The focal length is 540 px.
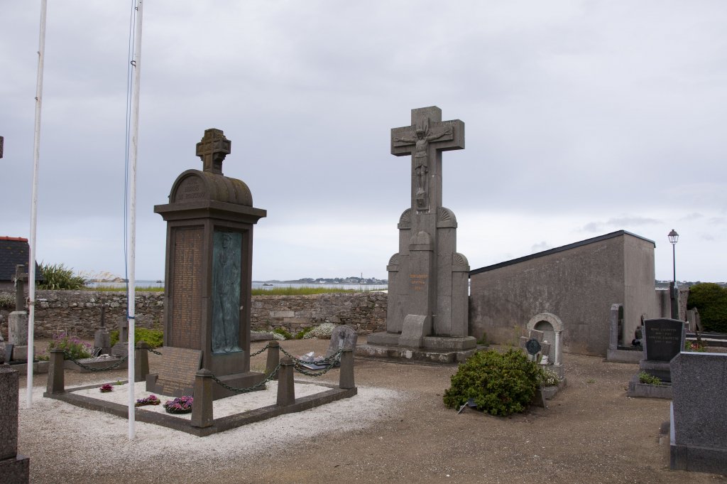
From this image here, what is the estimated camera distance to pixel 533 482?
5035 millimetres

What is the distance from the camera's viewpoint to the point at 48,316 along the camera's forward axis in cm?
1697

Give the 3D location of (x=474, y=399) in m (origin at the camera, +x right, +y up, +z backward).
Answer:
(1.62, -2.29, -7.84)

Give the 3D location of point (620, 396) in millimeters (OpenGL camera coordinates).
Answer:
(4397, -2640, -9211)

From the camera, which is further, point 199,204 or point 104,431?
point 199,204

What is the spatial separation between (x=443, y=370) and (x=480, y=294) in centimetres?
534

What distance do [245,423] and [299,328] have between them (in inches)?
490

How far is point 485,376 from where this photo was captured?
312 inches

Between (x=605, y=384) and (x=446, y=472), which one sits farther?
(x=605, y=384)

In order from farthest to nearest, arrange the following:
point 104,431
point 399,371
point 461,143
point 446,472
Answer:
point 461,143 → point 399,371 → point 104,431 → point 446,472

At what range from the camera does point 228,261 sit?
8633 millimetres

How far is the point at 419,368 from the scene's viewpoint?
12211mm

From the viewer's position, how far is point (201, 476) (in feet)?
17.1

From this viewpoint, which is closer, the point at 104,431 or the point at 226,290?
the point at 104,431

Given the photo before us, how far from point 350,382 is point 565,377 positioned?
179 inches

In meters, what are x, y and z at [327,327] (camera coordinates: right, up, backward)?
(-1.21, -2.91, -18.20)

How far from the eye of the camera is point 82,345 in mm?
12711

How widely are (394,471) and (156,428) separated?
3.18m

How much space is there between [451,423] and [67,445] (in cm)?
470

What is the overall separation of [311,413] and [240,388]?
1.38m

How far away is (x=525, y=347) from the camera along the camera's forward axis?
34.2ft

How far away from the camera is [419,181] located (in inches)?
574

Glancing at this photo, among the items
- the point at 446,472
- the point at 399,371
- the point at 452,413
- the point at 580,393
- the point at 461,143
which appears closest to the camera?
the point at 446,472
